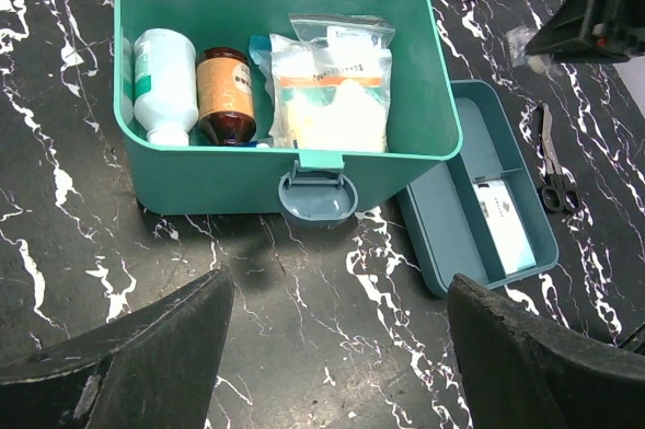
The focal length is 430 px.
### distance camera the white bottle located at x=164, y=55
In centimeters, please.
31.5

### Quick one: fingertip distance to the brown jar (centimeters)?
21.9

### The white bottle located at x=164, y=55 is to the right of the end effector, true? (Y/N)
N

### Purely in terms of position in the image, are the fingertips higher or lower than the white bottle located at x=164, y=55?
lower

